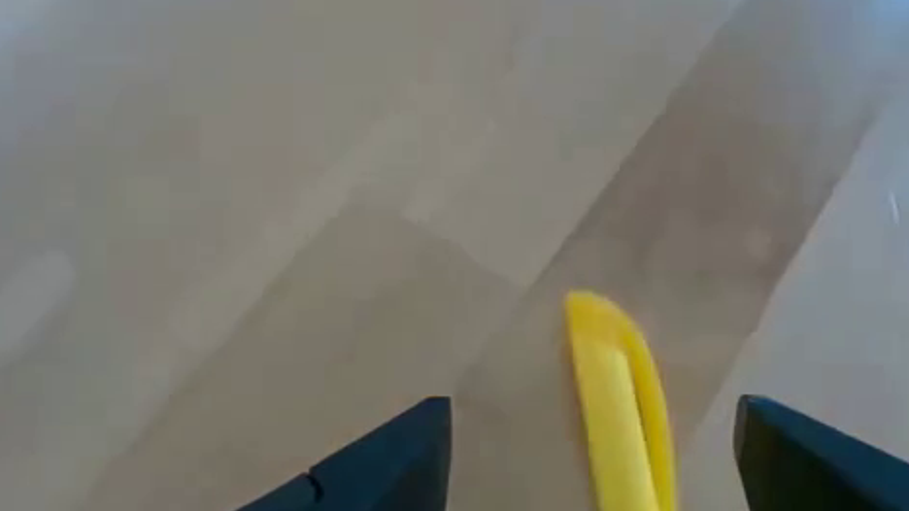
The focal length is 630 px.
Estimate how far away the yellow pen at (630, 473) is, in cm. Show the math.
Actual size ≈ 1.9 cm
Edge pixels: (590, 481), (674, 466)
Size in the image = sqrt((674 - 590)^2 + (481 - 466)^2) = 85 px
Depth = focal length * actual size / size in the image = 630 * 1.9 / 85 = 14.1 cm
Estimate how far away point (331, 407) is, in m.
0.13
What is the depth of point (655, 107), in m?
0.17
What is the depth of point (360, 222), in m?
0.15
